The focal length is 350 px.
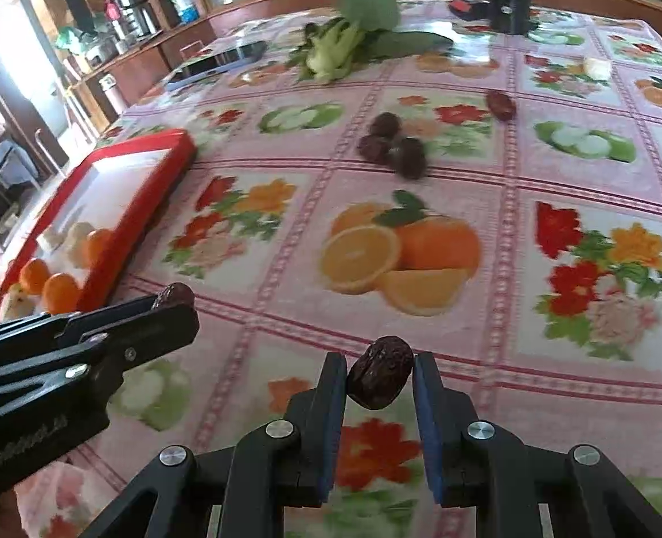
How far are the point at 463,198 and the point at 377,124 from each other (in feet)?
0.285

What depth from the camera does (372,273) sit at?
18.3cm

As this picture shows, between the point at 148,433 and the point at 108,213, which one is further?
the point at 108,213

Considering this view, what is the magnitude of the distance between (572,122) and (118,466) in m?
0.392

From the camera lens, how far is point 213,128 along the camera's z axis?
33.3 cm

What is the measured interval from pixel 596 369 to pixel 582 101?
242mm

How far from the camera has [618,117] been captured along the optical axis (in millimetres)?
202

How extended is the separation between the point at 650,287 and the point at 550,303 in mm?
64

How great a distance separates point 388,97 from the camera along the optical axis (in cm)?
27.9

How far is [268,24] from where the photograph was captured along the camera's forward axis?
21.51 inches

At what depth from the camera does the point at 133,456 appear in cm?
15.5

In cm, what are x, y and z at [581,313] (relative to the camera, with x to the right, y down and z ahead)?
(11.9, 2.2, 13.7)

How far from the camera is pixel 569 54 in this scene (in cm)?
27.7

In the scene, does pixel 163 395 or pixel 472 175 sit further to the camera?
pixel 472 175

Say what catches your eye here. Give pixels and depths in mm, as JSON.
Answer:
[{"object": "wrinkled dark date", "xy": [381, 372], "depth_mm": 113}]

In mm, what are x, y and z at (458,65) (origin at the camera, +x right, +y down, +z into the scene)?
(122, -207, 295)

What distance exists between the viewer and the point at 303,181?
0.240 metres

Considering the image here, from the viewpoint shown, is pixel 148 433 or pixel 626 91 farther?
pixel 626 91
